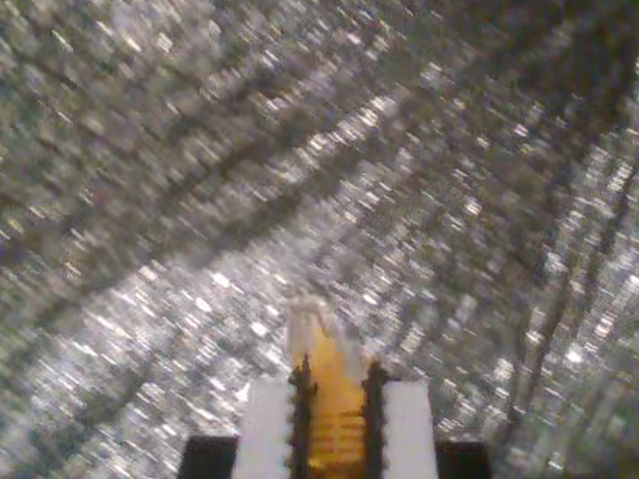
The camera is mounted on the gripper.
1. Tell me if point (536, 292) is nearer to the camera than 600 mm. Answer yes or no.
yes
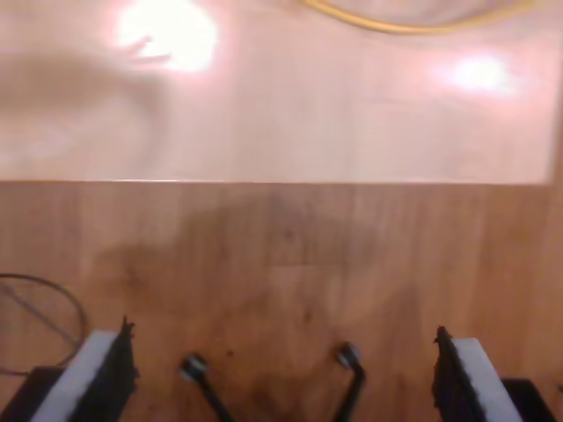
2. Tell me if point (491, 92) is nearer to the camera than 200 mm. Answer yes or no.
no
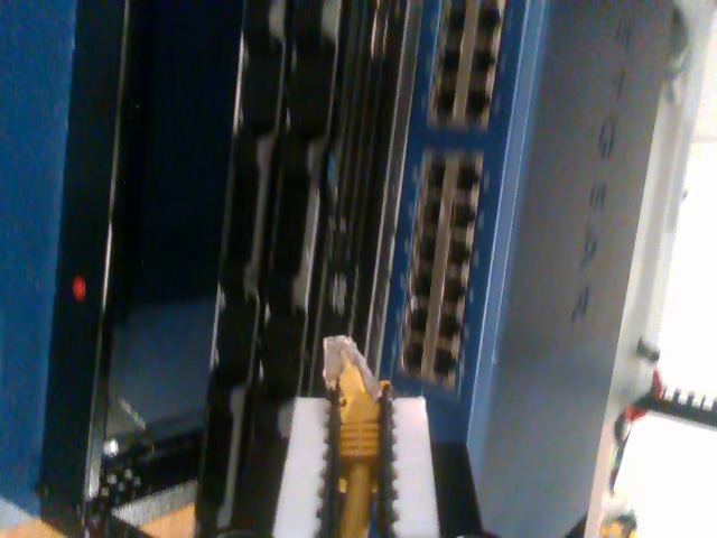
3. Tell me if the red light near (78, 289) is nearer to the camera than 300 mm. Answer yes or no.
no
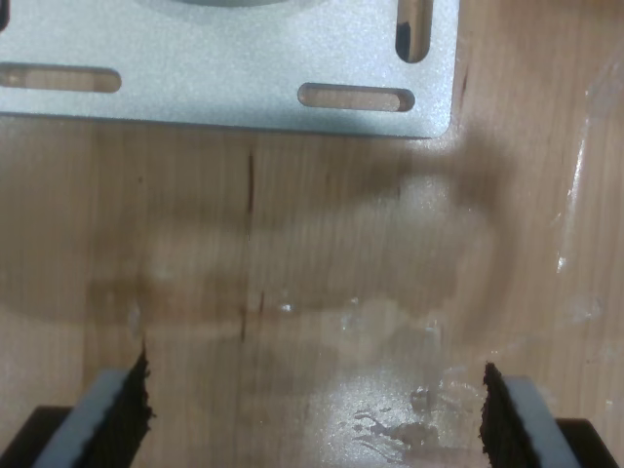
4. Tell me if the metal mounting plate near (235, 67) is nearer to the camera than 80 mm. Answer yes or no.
no
